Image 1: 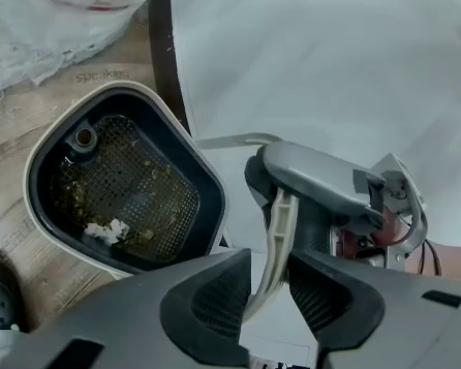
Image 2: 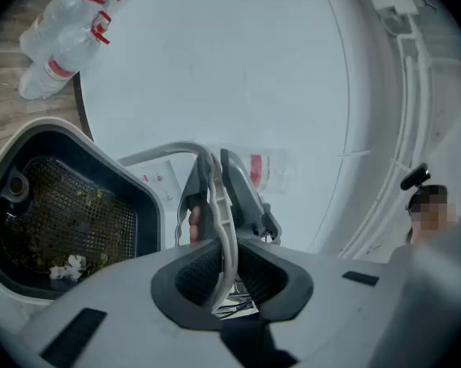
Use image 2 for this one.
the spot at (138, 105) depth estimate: 514mm
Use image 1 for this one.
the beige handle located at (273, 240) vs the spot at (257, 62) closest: the beige handle located at (273, 240)
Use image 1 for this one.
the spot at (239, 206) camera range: 420mm
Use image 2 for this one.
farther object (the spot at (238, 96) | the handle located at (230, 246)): the spot at (238, 96)
